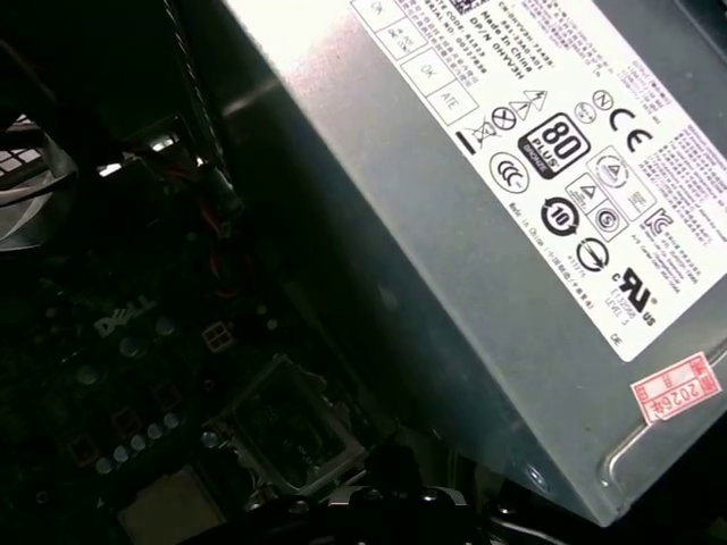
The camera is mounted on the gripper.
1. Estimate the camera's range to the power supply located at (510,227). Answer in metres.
0.073 metres.
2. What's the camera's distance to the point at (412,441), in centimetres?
21.0 centimetres.
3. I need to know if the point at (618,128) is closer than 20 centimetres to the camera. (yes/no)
Yes.
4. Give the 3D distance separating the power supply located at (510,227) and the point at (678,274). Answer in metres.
0.031 metres.
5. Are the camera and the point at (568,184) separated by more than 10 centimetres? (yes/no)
No.
